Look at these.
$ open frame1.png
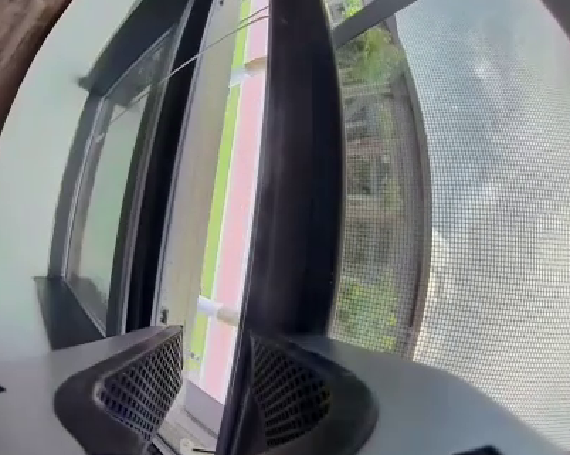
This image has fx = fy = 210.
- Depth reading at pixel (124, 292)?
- 162 millimetres
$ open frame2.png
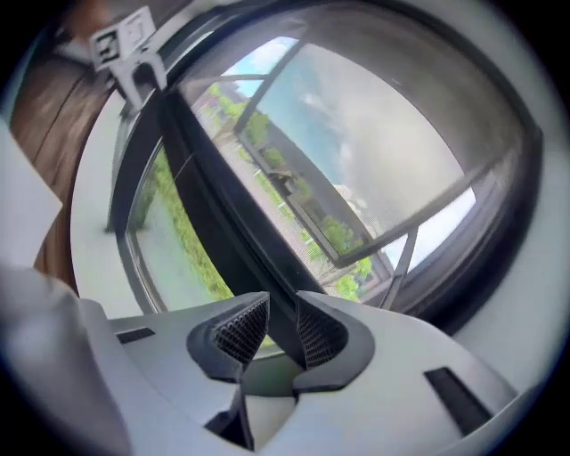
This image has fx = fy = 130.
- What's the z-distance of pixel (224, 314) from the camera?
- 66 millimetres
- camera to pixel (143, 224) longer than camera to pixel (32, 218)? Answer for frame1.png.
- No
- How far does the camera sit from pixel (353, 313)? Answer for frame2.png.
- 65 millimetres
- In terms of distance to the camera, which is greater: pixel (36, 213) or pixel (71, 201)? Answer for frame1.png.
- Pixel (71, 201)
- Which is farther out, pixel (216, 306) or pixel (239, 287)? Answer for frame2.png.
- Pixel (239, 287)
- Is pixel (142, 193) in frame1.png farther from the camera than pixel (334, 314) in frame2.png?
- Yes
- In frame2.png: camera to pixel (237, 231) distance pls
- 189 millimetres
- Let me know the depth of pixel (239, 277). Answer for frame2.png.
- 192 millimetres
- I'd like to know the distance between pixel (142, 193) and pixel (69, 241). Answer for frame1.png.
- 830 millimetres
